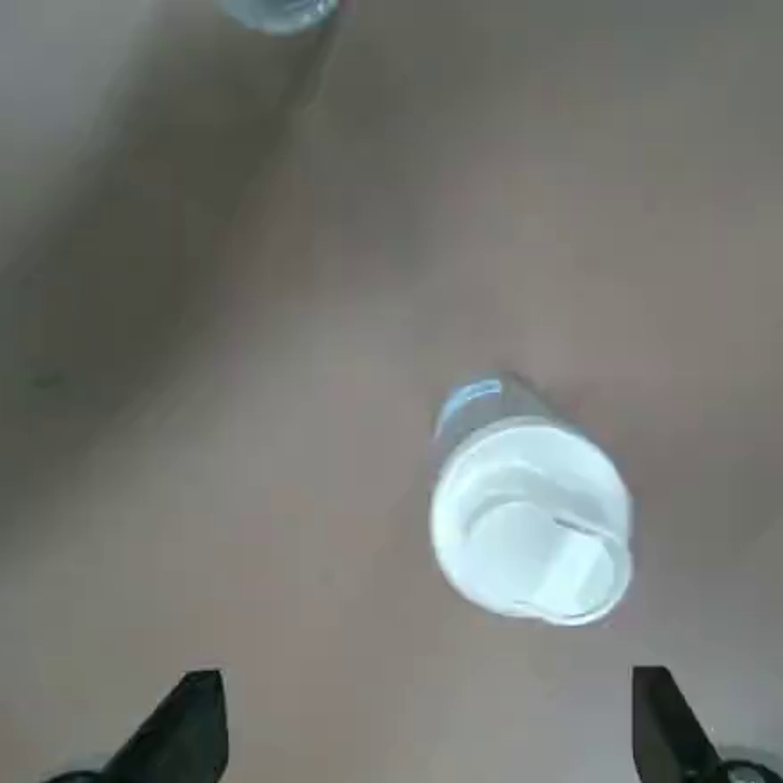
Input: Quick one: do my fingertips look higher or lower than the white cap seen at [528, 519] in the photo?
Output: In the photo, the fingertips appear lower than the white cap seen at [528, 519].
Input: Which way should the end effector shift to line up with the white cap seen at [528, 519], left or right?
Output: Right, as far as I can tell.
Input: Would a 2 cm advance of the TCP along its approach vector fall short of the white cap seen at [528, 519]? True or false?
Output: true
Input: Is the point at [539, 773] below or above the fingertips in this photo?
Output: In the photo, the point at [539, 773] is below the fingertips.
